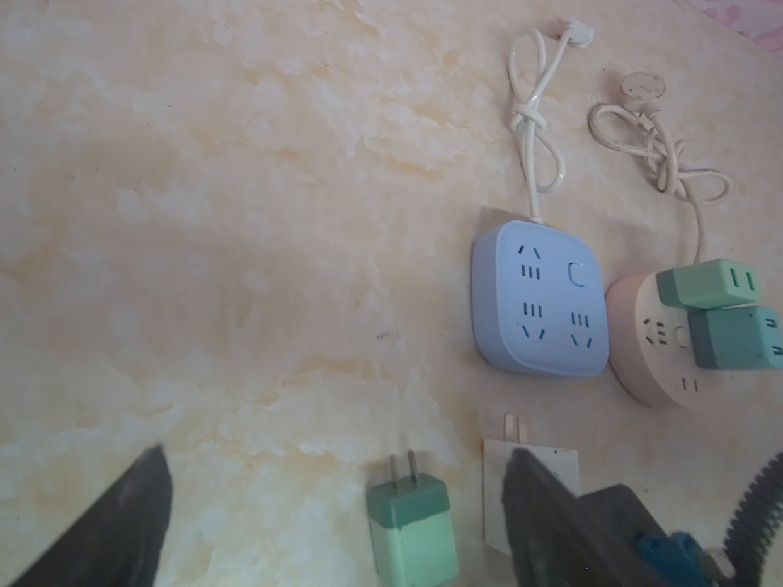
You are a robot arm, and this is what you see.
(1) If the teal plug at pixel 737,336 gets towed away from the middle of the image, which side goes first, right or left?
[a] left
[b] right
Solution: [b]
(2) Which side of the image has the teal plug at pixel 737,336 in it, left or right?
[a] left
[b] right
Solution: [b]
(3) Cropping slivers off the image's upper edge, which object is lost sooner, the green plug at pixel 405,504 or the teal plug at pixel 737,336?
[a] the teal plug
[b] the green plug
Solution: [a]
